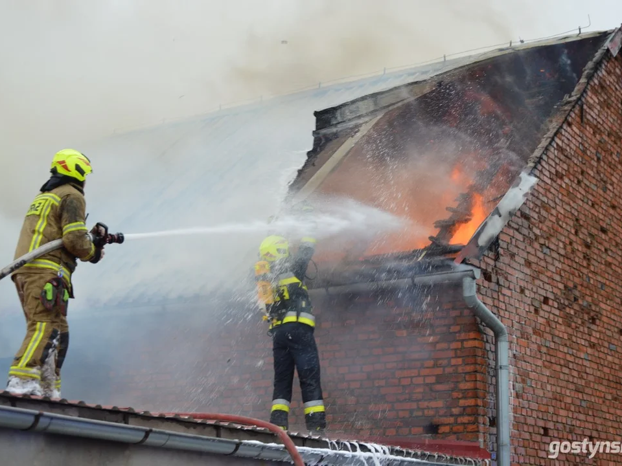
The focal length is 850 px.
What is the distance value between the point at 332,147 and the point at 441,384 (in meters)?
4.20

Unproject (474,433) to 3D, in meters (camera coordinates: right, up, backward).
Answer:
(1.46, -1.79, -7.56)

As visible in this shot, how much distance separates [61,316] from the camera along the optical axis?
5674mm

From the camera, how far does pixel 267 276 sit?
7507mm

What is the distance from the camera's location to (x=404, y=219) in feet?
29.4

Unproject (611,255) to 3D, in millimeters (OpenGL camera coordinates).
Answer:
(3736, -286, -10508)

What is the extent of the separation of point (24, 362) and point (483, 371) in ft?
13.8

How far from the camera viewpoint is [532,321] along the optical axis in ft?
28.7

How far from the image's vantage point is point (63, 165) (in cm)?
581

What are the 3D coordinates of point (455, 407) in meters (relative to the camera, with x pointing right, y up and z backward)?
(1.31, -1.59, -7.72)

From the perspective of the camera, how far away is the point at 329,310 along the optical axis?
863 cm

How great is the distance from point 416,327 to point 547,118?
351 centimetres

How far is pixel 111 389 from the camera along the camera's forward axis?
10.2 meters

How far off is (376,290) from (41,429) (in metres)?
4.77

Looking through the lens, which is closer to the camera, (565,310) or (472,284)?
(472,284)

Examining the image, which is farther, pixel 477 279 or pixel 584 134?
pixel 584 134

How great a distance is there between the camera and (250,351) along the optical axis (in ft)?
30.0

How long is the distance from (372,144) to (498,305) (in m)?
3.03

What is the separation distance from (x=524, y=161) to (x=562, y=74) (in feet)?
7.75

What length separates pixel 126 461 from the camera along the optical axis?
14.1 feet

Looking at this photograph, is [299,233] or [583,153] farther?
[583,153]
